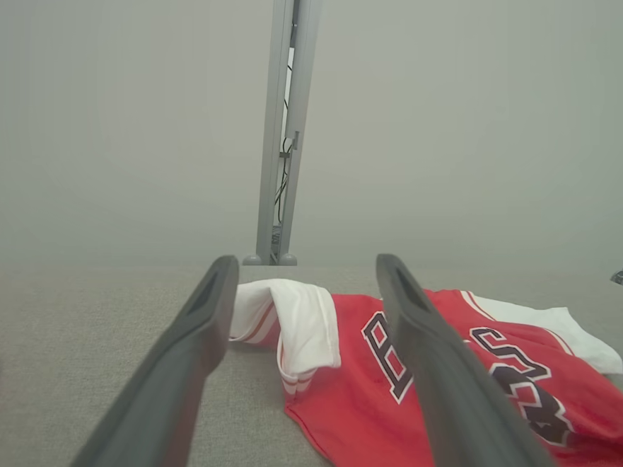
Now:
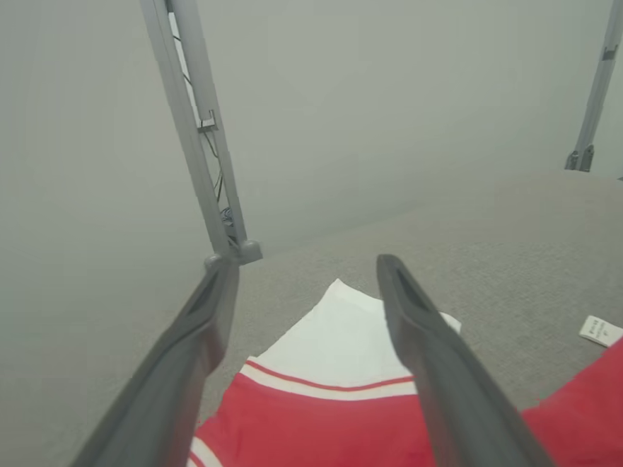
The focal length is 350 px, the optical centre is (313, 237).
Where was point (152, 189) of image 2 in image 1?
[225, 183]
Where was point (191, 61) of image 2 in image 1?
[295, 89]
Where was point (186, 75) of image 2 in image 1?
[286, 100]
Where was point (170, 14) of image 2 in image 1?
[291, 49]
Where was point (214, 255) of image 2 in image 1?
[255, 256]
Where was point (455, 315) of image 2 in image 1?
hidden
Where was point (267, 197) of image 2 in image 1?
[318, 221]
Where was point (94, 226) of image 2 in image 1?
[167, 198]
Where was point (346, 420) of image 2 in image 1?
[345, 397]
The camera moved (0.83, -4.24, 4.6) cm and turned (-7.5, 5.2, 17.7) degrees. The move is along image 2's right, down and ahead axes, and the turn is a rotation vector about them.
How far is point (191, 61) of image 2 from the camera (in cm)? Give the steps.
In image 1: (295, 89)
Lens distortion: small
Without the rotation = (295, 89) rotated by (7.5, -5.2, -17.7) degrees = (206, 48)
Disparity in x = 206 - 191 = 15 px
Pixels from centre = 206 - 313 = -107 px
Depth = (focal length · move right - pixels from centre · move ahead) / disparity = (350 · 0.83 - (-107) · 4.6) / 15 = (290.5 - (-492.2)) / 15 = 782.7 / 15 = 52.2 cm
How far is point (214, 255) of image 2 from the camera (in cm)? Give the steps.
In image 1: (255, 256)
Lens distortion: small
Without the rotation = (255, 256) rotated by (7.5, -5.2, -17.7) degrees = (224, 233)
Disparity in y = 233 - 255 = -22 px
Pixels from centre = 233 - 237 = -4 px
Depth = (focal length · move down - pixels from centre · move ahead) / disparity = (350 · (-4.24) - (-4) · 4.6) / (-22) = (-1484 - (-18.4)) / (-22) = -1465.6 / (-22) = 66.6 cm
